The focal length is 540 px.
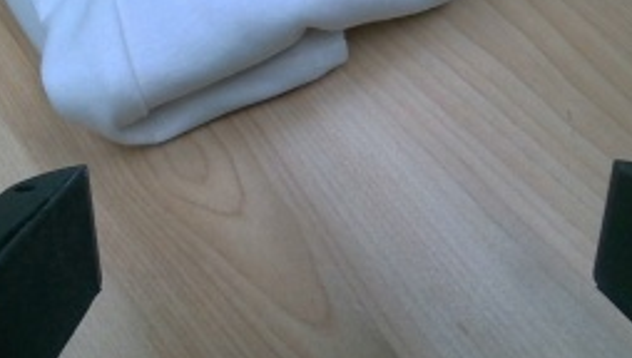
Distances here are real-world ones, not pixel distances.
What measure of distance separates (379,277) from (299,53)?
6.6cm

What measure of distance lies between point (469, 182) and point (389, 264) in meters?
0.036

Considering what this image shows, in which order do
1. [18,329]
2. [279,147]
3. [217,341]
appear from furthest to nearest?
[279,147], [217,341], [18,329]

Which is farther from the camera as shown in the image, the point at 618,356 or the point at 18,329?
the point at 618,356

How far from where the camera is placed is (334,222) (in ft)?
0.488

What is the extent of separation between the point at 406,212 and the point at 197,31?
0.075 m

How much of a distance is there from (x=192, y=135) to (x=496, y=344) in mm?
99

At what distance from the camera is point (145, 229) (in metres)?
0.140

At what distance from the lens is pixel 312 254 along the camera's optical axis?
14.4 cm

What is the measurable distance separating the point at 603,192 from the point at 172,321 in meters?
0.129

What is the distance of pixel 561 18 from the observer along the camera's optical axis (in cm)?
19.2

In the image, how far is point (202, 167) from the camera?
14.9 centimetres

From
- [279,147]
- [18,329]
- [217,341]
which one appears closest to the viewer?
[18,329]

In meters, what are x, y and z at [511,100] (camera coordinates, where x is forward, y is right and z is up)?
(0.174, 0.062, 0.025)

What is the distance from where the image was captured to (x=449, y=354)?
5.51 inches

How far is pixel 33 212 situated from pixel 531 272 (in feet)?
0.419

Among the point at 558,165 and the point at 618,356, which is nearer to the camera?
the point at 618,356

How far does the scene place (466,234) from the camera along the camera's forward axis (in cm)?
15.3

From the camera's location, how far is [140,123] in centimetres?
14.0

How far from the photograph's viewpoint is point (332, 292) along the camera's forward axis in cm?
14.1

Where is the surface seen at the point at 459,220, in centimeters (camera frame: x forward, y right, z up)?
(15.5, 4.0, -1.1)

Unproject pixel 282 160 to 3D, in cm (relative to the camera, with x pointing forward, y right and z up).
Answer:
(15.4, -1.0, 0.5)

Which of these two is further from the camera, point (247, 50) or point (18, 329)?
point (247, 50)
